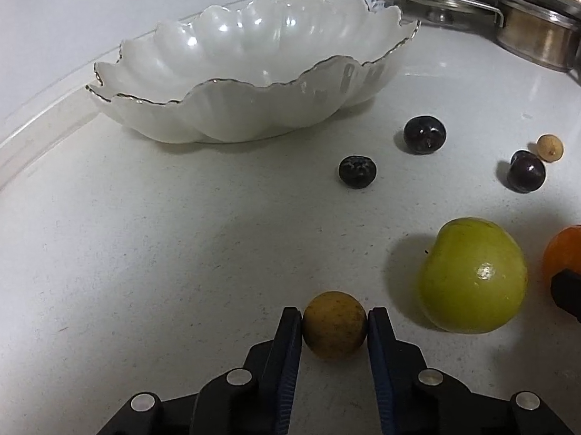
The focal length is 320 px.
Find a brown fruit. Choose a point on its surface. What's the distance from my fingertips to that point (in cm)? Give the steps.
Where the fingertips would meet: at (334, 318), depth ≈ 13.1 cm
Brown fruit: at (336, 317), depth ≈ 11.4 cm
Ahead = object depth − fingertip depth = 11.4 − 13.1 = -1.7 cm
Right of the fingertips ≈ 0.1 cm
Down from the fingertips ≈ -0.5 cm
Total distance = √(ahead² + right² + down²) = √((-1.7)² + 0.1² + (-0.5)²) = 1.8 cm
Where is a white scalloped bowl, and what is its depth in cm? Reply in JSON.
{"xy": [272, 68], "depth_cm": 29.8}
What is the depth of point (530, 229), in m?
0.171
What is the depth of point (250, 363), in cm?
8.3
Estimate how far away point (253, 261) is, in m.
0.159
